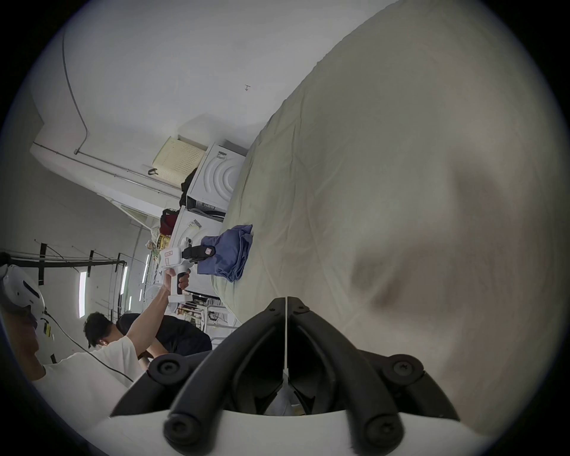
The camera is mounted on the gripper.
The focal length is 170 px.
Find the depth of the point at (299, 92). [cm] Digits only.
58.3
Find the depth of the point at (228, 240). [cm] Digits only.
48.4
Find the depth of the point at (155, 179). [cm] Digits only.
168.5
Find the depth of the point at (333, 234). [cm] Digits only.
18.8
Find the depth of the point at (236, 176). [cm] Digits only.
134.9
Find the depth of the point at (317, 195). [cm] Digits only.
23.9
